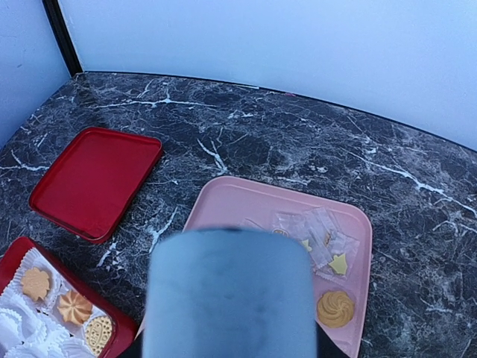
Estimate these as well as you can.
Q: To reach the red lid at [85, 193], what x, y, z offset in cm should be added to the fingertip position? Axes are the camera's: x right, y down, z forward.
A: (-21.6, -3.1, 24.1)
